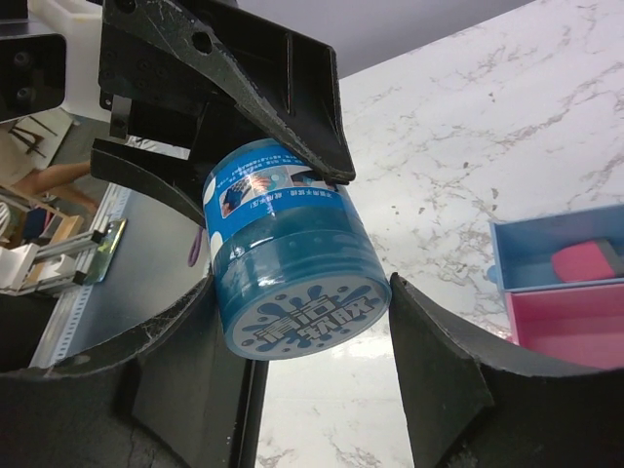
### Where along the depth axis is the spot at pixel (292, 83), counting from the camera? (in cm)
16.7 centimeters.

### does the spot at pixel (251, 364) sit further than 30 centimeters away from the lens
Yes.

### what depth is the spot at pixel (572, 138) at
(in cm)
45.3 centimeters.

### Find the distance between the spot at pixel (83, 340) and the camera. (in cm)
76.2 centimeters.

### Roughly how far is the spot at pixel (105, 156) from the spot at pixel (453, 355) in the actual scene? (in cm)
19.2 centimeters.

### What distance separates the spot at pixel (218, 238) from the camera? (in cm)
14.2 centimeters.

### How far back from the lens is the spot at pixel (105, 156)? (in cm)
19.8 centimeters.

